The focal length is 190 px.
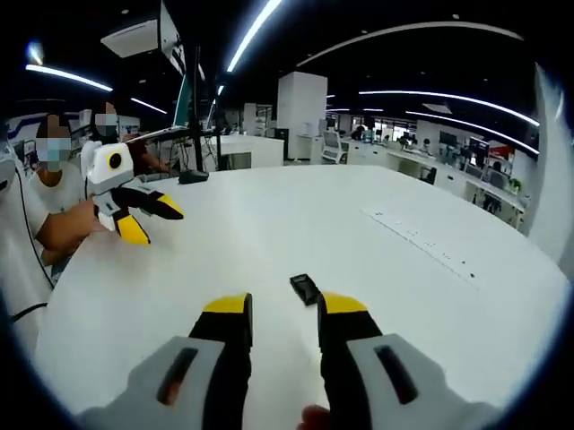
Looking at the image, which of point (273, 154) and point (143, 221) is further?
point (273, 154)

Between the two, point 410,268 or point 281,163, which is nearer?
point 410,268

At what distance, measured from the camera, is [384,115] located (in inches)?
176.20

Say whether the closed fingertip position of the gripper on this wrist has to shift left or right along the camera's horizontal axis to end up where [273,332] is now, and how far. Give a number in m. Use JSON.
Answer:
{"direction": "left", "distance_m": 0.023}

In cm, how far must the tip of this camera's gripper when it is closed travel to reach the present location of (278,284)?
8.3

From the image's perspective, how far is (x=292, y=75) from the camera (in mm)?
3894

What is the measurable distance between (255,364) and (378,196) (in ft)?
1.56

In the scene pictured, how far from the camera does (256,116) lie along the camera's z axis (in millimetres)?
5372

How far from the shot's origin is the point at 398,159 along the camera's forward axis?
7.793 ft

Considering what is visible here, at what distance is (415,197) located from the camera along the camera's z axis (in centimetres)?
49.0

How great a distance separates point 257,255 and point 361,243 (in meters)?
0.16

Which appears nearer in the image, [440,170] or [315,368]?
[315,368]

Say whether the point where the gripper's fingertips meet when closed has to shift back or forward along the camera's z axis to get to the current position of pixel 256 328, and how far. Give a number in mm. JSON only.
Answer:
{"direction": "forward", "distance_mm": 23}

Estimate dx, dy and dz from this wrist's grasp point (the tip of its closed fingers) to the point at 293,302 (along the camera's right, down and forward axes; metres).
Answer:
(-0.003, 0.033, 0.055)

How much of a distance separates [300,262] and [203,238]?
0.15m

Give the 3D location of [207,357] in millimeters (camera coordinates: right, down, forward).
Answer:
(-30, 53, 53)

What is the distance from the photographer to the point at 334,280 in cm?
21.3

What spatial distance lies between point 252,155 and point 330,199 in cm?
183.2

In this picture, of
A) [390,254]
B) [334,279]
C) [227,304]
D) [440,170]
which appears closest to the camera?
[227,304]

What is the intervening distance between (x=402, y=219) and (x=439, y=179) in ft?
6.70

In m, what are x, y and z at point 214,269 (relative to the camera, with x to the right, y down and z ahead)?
(-0.087, 0.064, 0.217)

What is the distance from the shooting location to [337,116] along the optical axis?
5.32 metres

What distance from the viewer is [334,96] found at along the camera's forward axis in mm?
5002

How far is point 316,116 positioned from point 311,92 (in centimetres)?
68.6

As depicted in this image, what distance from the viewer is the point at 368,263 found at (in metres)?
0.24

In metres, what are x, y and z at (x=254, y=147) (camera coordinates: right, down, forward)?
(-0.361, -0.794, 2.057)

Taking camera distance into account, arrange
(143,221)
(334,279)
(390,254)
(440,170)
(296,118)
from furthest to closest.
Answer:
(296,118) > (440,170) > (143,221) > (390,254) > (334,279)
